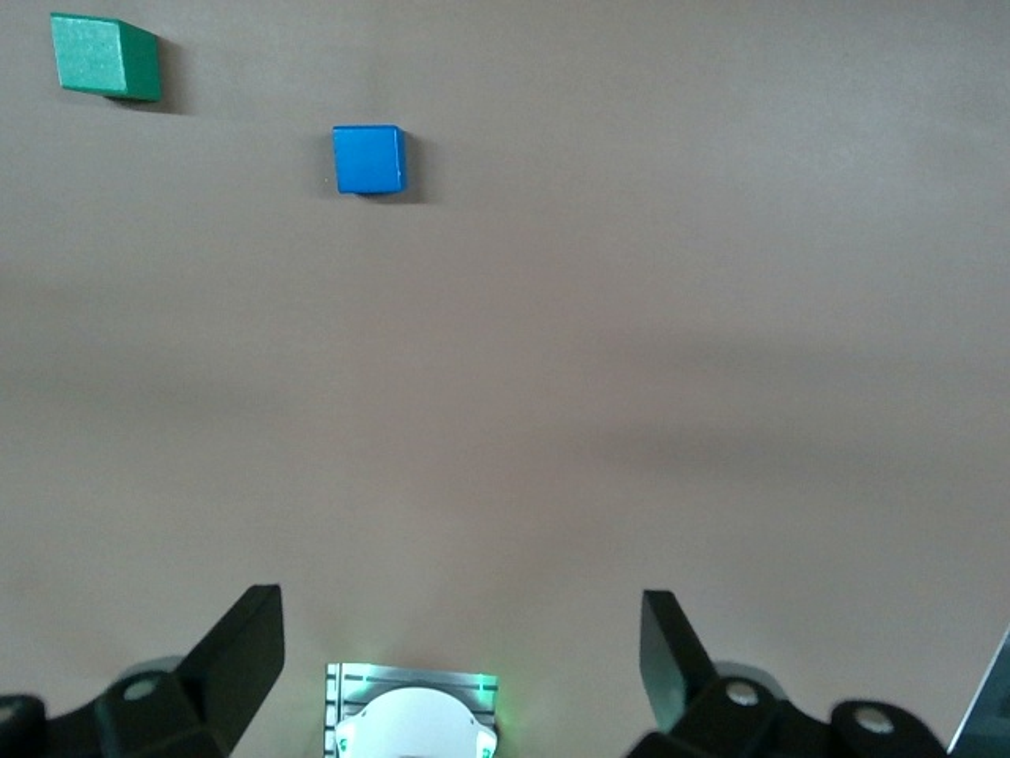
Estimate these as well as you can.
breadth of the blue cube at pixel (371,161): 0.054 metres.
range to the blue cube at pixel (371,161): 0.470 metres.
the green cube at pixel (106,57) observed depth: 0.441 metres.
